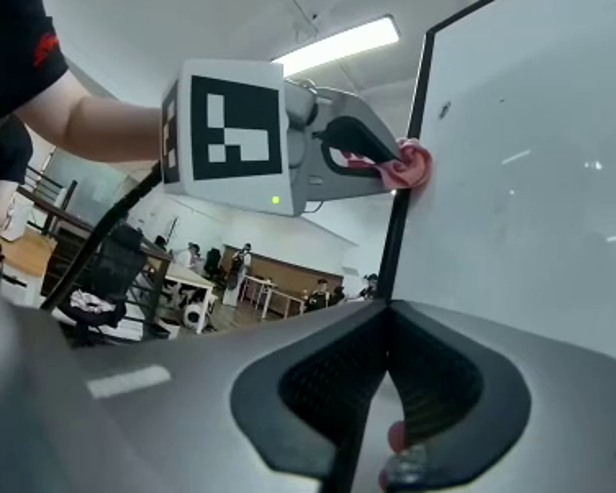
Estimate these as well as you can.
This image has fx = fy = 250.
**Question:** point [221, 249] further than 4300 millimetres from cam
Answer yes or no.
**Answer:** Yes.

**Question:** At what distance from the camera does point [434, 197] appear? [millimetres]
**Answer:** I'd estimate 202 millimetres.

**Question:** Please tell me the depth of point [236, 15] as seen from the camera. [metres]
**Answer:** About 1.89 metres.

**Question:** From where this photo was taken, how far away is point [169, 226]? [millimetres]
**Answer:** Around 5594 millimetres.

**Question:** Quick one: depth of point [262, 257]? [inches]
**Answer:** Approximately 236 inches.

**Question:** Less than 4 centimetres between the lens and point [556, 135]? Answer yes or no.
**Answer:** No.

